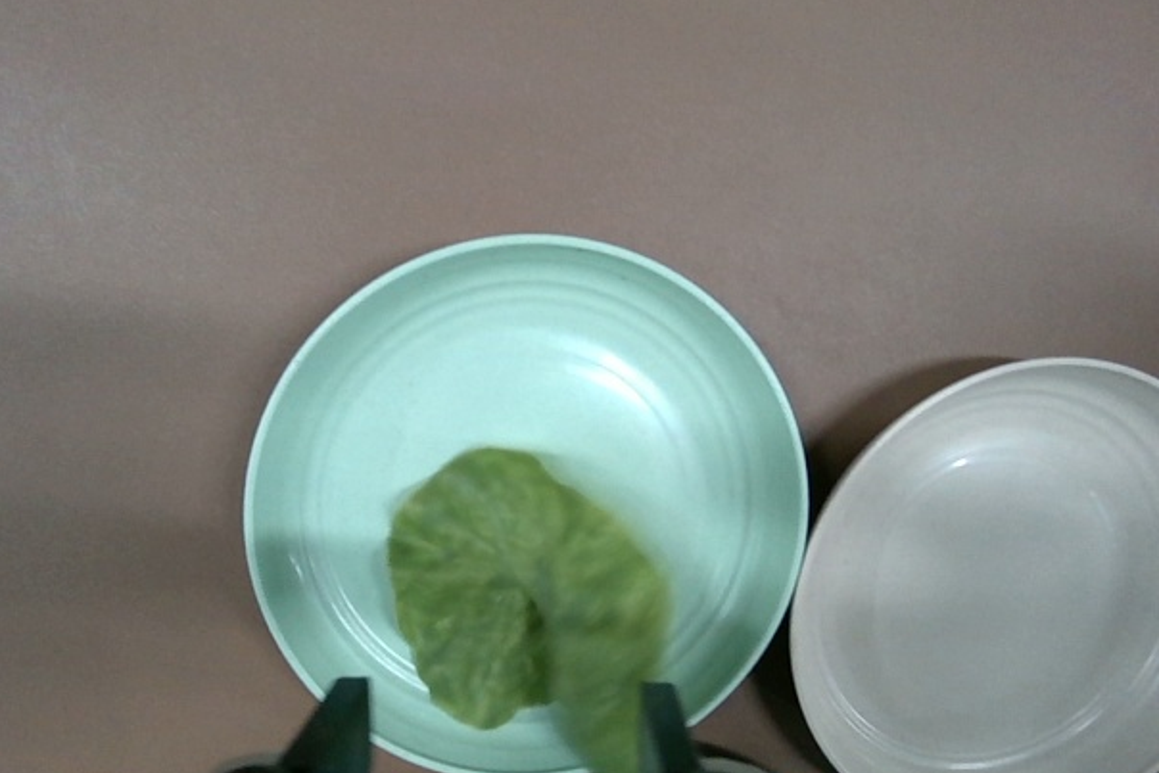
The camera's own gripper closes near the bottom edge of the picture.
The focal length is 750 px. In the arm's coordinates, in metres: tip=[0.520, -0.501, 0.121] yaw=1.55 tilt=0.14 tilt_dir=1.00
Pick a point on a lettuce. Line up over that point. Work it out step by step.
Lettuce: at (528, 612)
Where the gripper would land: (487, 582)
Offset right in the picture ~ 0.014 m
Offset up in the picture ~ -0.012 m
Picture right, in the arm's axes = (cos(yaw), sin(yaw)) = (cos(1.55), sin(1.55)) = (0.021, 1.000)
Picture up, in the arm's axes = (-sin(yaw), cos(yaw)) = (-1.000, 0.021)
Move = offset right * picture right + offset up * picture up = 0.014 * (0.021, 1.000) + (-0.012) * (-1.000, 0.021) = (0.012, 0.014) m
Target = tip + move = (0.520, -0.501) + (0.012, 0.014) = (0.532, -0.487) m
Distance to move = sqrt(0.012**2 + 0.014**2) = 0.018 m
Lined up before the move (within 0.02 m)? 0.018 < 0.02, so yes
